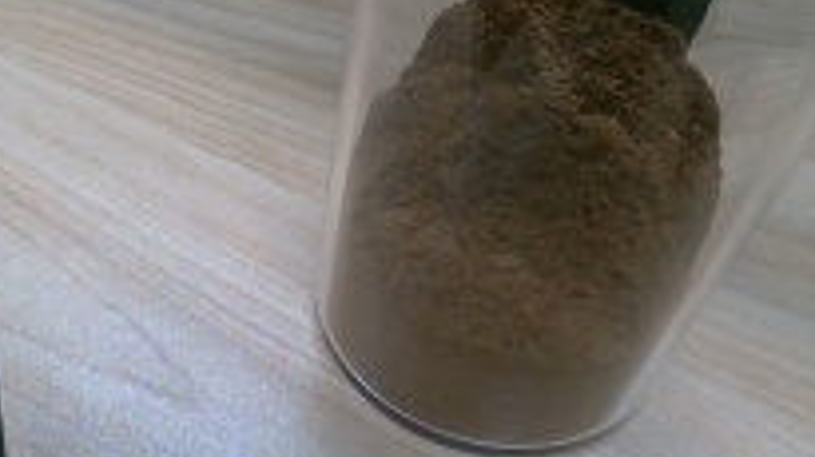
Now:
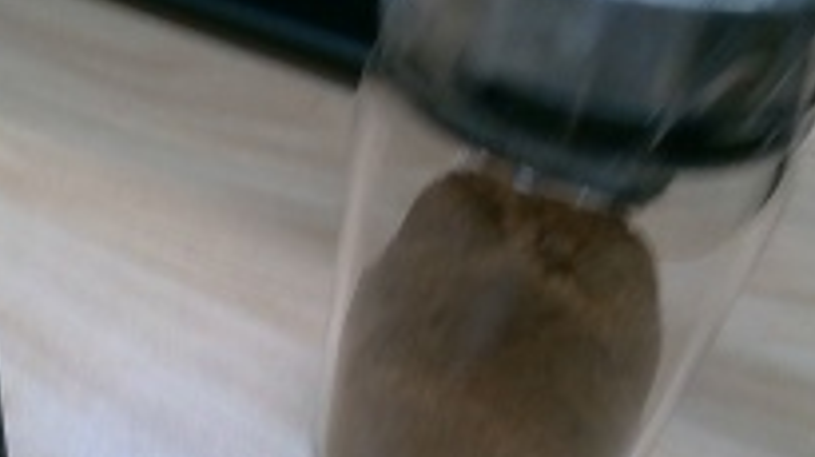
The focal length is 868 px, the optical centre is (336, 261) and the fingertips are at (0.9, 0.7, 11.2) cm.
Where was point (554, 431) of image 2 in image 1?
[591, 280]
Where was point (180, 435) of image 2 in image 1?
[165, 289]
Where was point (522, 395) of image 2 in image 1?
[556, 238]
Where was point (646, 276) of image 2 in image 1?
[704, 115]
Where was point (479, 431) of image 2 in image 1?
[504, 278]
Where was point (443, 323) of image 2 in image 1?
[466, 159]
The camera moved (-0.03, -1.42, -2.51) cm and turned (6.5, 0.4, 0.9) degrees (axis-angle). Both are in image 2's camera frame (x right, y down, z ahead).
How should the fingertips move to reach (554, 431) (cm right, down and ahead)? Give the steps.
In image 1: (591, 280)
Lens distortion: small
With the camera's turn undone = (591, 280) rotated by (-6.5, -0.4, -0.9) degrees = (588, 375)
Disparity in y = 375 - 431 = -56 px
Pixels from centre = 375 - 261 = 114 px
Depth = (focal length * move down - pixels from centre * move ahead) / disparity = (868 * (-1.42) - 114 * (-2.51)) / (-56) = (-1232.56 - (-286.14)) / (-56) = -946.42 / (-56) = 16.9 cm
Right of the camera = (x - centre x) * depth / focal length = (554 - 336) * 16.9 / 868 = 4.2 cm
Down from the camera = (y - centre y) * depth / focal length = (431 - 261) * 16.9 / 868 = 3.3 cm
Offset = (right, down, depth) - fingertips = (4.2, 3.3, 16.9) - (0.9, 0.7, 11.2) = (3.3, 2.6, 5.7) cm
Between the fingers? no
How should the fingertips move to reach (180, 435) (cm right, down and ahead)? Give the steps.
In image 1: (165, 289)
Lens distortion: small
With the camera's turn undone = (165, 289) rotated by (-6.5, -0.4, -0.9) degrees = (158, 391)
Disparity in y = 391 - 435 = -44 px
Pixels from centre = 391 - 261 = 130 px
Depth = (focal length * move down - pixels from centre * move ahead) / disparity = (868 * (-1.42) - 130 * (-2.51)) / (-44) = (-1232.56 - (-326.3)) / (-44) = -906.26 / (-44) = 20.6 cm
Right of the camera = (x - centre x) * depth / focal length = (180 - 336) * 20.6 / 868 = -3.7 cm
Down from the camera = (y - centre y) * depth / focal length = (435 - 261) * 20.6 / 868 = 4.1 cm
Offset = (right, down, depth) - fingertips = (-3.7, 4.1, 20.6) - (0.9, 0.7, 11.2) = (-4.6, 3.4, 9.4) cm
Between the fingers? no
